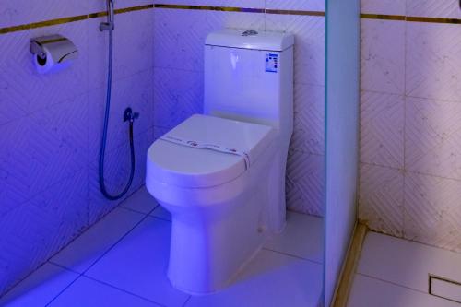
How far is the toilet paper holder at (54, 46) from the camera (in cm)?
167.4
